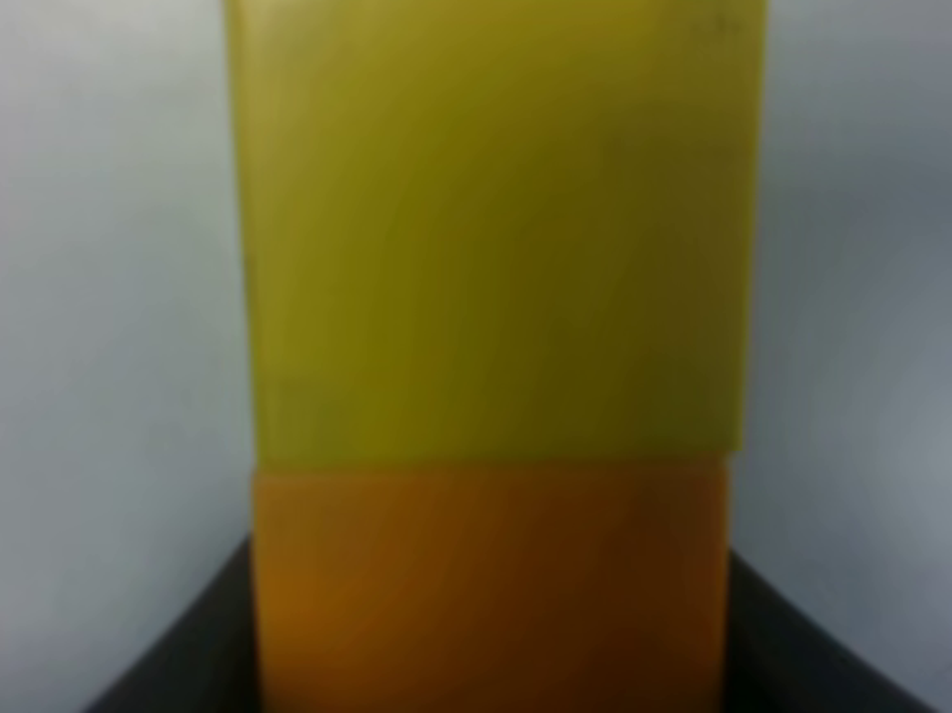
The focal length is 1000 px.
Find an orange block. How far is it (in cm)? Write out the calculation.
Position in the image: (485, 584)
Endpoints: (254, 584), (726, 584)
Size in pixels = 726 − 254 = 472 px
True size ≈ 4.4 cm
Depth = focal length × true size / size in pixels = 1000 × 4.4 / 472 = 9.3 cm
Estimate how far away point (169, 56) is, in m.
0.11
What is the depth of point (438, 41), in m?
0.08
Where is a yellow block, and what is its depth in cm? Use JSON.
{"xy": [494, 205], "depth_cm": 8.3}
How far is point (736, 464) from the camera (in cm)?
12.5
